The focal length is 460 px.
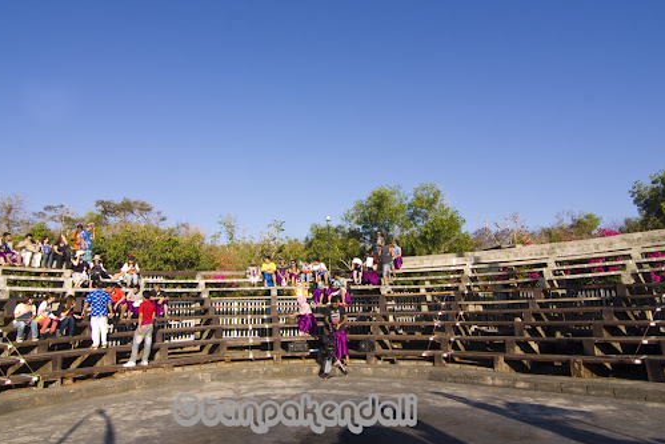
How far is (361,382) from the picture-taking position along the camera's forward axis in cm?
1139

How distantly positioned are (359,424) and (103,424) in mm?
4382

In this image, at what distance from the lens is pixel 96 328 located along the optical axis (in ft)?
38.9

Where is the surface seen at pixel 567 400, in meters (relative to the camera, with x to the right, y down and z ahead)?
(4.48, 3.43, 9.15)

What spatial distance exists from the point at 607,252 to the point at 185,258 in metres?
22.5

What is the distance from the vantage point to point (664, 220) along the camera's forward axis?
123ft

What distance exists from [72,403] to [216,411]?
351 cm

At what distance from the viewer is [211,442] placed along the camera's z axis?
22.4ft

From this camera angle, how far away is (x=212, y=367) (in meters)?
13.0

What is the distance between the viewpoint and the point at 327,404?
29.1ft

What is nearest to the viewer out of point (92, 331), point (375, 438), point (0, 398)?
point (375, 438)

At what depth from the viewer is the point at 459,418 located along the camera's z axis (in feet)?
26.0

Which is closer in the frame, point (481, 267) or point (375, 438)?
point (375, 438)

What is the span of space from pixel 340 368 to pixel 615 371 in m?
6.46

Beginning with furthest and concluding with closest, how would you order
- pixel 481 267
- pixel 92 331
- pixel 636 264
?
pixel 481 267, pixel 636 264, pixel 92 331

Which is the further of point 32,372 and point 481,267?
point 481,267

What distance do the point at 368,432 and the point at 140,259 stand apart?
84.3 feet

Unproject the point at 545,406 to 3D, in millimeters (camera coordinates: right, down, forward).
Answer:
(3908, 3389, 8766)

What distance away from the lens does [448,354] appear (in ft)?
41.2

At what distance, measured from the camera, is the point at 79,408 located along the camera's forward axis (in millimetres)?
9023

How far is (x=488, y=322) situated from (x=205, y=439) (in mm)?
8597

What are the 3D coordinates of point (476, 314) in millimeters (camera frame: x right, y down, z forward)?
(4261, 2744, 14050)

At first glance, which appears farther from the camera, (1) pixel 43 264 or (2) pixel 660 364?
(1) pixel 43 264
